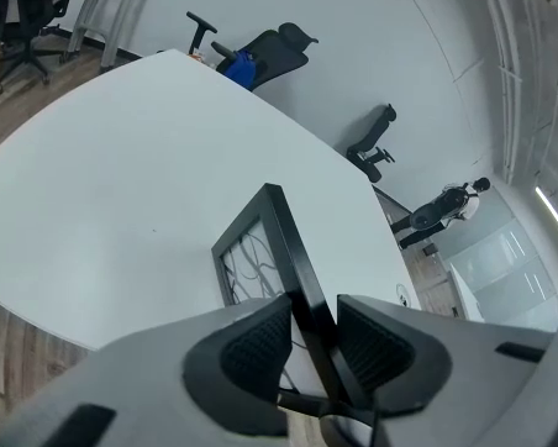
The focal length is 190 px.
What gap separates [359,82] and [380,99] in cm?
39.1

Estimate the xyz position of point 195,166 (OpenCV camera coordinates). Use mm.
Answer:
(-115, -76, 244)

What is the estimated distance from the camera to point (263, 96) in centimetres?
177.6

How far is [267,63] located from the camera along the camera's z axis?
0.999 meters

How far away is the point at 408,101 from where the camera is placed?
176.0 centimetres

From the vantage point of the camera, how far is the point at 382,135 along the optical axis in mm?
2217

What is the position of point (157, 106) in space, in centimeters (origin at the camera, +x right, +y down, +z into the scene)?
(-20.3, -17.9, 24.9)

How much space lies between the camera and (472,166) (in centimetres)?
269.1

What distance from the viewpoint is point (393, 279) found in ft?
1.279

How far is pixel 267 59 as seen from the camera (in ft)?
3.291

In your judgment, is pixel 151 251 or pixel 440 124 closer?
pixel 151 251

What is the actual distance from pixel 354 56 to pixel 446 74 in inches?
53.50

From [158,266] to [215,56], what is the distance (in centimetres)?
209.1

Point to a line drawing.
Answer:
[249, 257]

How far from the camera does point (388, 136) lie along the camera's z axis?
7.328 ft

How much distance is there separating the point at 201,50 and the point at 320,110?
56.14 inches

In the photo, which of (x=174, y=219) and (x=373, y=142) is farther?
(x=373, y=142)

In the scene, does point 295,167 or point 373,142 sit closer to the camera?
point 295,167
